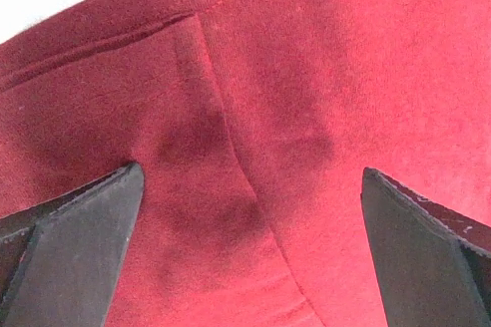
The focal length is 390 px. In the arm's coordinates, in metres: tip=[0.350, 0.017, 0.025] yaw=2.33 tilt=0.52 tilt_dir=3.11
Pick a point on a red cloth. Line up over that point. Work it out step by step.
Red cloth: pixel (391, 30)
Going straight down, the gripper lands at: (238, 159)
Error right in the image ≈ 0.067 m
Error up in the image ≈ 0.046 m
Image right, in the arm's axes = (cos(yaw), sin(yaw)) = (cos(2.33), sin(2.33)) = (-0.688, 0.725)
Image up, in the arm's axes = (-sin(yaw), cos(yaw)) = (-0.725, -0.688)
Move = error right · image right + error up · image up = 0.067 · (-0.688, 0.725) + 0.046 · (-0.725, -0.688) = (-0.079, 0.017) m
Target = tip + move = (0.350, 0.017) + (-0.079, 0.017) = (0.271, 0.034) m
Distance to move = √((-0.079)² + 0.017²) = 0.081 m
Already lined up (within 0.02 m)? 0.081 ≥ 0.02, so no
